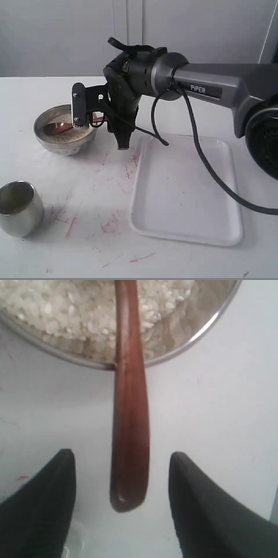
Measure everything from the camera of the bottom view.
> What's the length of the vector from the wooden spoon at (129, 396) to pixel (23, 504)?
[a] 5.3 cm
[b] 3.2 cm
a
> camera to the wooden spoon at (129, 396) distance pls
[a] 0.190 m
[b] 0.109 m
b
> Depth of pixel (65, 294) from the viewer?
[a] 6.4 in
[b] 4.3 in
b
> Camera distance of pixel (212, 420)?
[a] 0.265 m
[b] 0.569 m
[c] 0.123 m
a
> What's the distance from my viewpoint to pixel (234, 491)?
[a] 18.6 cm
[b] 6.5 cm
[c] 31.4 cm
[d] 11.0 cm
c
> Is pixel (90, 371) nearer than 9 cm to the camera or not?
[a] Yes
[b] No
b
